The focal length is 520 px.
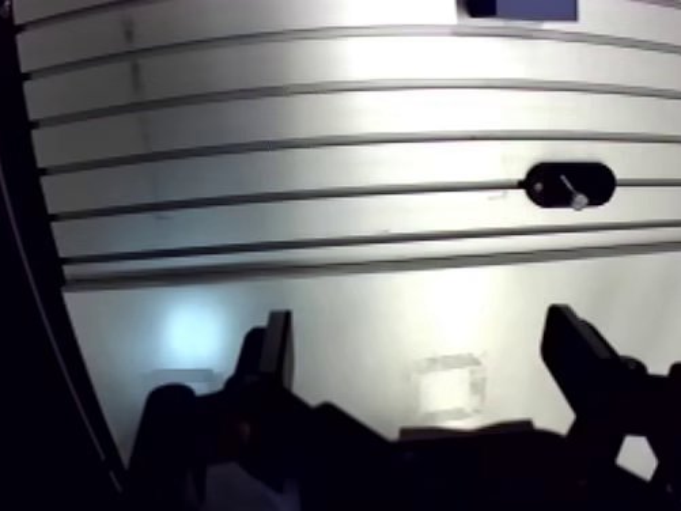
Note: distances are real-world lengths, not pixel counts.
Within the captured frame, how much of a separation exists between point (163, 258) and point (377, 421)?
30.6 cm

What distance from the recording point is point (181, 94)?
0.444 meters

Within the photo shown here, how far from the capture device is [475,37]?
0.436 m

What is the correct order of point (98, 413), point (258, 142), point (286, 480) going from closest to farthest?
point (286, 480) < point (258, 142) < point (98, 413)

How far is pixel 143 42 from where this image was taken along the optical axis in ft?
1.382

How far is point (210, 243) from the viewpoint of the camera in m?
0.504

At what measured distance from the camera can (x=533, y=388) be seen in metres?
0.588

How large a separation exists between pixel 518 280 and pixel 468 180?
0.406ft

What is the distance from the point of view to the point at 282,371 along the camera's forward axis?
13.4 cm

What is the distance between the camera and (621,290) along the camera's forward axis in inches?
21.31

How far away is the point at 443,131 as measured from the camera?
473 millimetres

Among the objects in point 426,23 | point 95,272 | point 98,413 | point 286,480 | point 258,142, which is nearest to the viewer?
point 286,480

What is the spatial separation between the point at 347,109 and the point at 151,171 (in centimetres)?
19.4

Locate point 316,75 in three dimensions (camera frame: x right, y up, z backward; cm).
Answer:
(-2.1, 16.0, -44.4)

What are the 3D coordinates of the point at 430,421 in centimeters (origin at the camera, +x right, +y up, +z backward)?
(10.8, -19.8, -59.6)

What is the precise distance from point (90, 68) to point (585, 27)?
1.552 feet

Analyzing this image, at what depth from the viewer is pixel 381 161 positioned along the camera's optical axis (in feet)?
1.575

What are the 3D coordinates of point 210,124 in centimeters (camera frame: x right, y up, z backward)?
(-11.9, 12.0, -45.7)

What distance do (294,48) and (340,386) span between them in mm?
361

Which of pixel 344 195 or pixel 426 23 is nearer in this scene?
pixel 426 23

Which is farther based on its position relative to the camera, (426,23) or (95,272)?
(95,272)

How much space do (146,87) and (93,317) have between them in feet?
0.821
